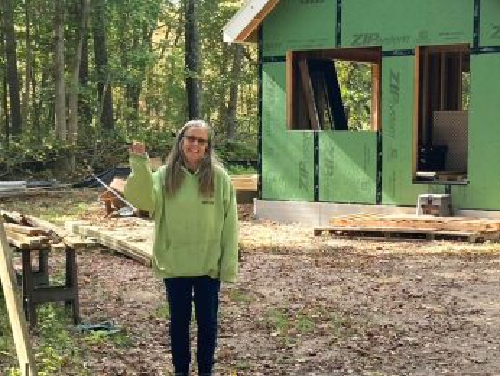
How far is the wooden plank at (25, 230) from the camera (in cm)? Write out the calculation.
Opposite edges: (4, 226), (42, 232)
Real size ≈ 34.4 cm
Apparent size = √((42 - 4)² + (232 - 226)²) = 38 px
Focal length ≈ 860 px
Depth = focal length · real size / apparent size = 860 · 34.4 / 38 = 778.5 cm
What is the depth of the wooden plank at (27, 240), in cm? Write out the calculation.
Opposite edges: (6, 237), (48, 243)
Real size ≈ 35.5 cm
Apparent size = √((48 - 6)² + (243 - 237)²) = 42 px
Depth = focal length · real size / apparent size = 860 · 35.5 / 42 = 726.9 cm
